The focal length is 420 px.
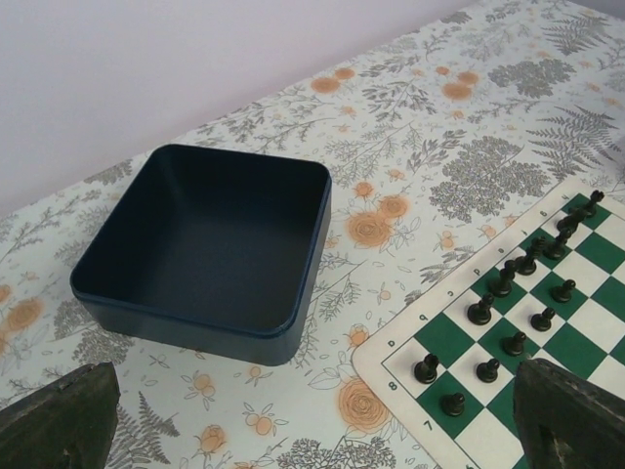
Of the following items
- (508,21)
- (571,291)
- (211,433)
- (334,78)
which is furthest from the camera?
(508,21)

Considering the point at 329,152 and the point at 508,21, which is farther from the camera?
the point at 508,21

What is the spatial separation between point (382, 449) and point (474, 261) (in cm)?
19.3

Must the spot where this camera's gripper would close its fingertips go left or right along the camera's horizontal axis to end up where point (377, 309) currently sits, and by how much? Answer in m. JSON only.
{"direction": "right", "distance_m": 0.056}

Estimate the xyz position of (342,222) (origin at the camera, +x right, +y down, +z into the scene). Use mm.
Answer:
(30, -12, 436)

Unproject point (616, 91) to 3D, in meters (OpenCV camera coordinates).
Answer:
(0.412, -0.194, 0.573)

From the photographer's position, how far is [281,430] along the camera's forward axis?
0.310 metres

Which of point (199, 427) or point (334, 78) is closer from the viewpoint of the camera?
point (199, 427)

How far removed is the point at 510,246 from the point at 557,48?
0.422m

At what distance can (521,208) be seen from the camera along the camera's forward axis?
44.4cm

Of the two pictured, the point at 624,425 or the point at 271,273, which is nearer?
the point at 624,425

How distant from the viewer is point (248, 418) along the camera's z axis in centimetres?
31.5

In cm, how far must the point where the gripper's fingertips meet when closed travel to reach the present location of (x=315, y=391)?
24.8

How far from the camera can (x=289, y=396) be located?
12.83 inches

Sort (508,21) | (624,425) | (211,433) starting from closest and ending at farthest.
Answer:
(624,425)
(211,433)
(508,21)

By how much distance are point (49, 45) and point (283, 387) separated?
383 millimetres

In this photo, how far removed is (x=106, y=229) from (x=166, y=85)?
0.222m

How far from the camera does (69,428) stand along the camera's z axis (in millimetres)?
77

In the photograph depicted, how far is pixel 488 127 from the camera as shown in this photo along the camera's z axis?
0.528 metres

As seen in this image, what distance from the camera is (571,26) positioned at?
27.18 inches

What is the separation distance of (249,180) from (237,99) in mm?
193

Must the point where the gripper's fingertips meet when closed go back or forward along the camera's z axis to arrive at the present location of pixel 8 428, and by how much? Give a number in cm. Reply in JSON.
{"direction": "back", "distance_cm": 3.1}

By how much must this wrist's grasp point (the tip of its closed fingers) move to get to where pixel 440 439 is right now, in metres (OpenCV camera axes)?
(0.092, 0.113, 0.209)

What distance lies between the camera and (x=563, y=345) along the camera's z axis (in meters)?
0.347

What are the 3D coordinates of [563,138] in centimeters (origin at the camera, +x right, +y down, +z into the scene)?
(30.5, -11.6, 51.3)

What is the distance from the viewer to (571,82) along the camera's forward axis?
0.589 m

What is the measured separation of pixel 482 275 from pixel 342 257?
0.131m
